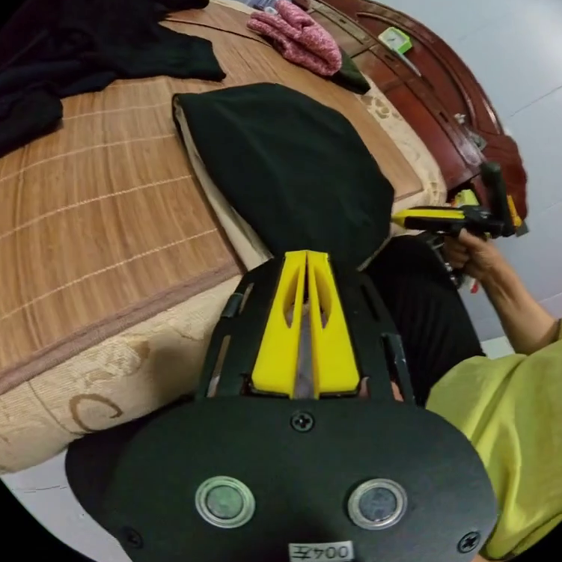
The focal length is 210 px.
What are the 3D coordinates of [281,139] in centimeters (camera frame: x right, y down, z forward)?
(-0.2, -16.8, 21.7)

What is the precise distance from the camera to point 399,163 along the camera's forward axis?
25.32 inches

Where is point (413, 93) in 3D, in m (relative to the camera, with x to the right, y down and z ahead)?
(0.696, -0.997, 0.691)

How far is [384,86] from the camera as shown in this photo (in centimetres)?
75.6

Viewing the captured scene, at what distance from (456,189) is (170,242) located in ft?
4.050

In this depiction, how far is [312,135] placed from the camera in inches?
9.87

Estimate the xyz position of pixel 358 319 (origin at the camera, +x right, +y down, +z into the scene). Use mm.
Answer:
(31, 16, 81)

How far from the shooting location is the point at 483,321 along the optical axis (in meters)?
1.052

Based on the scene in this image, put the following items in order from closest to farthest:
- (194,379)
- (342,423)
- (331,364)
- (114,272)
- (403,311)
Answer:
1. (342,423)
2. (331,364)
3. (114,272)
4. (194,379)
5. (403,311)

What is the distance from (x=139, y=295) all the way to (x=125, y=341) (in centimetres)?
3.9

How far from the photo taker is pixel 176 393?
0.157 m

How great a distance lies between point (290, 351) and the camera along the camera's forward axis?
74 mm

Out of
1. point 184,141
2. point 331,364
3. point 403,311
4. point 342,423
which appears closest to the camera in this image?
point 342,423

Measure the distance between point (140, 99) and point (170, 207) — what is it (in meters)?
0.194

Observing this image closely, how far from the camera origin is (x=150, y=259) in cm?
16.3

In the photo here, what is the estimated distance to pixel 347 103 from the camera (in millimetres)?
617

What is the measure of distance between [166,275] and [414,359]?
0.392m

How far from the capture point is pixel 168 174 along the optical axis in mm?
188

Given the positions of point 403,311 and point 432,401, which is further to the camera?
point 403,311

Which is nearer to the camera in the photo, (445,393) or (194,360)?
(194,360)

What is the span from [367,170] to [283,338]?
0.347m

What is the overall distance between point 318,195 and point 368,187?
12.8 cm
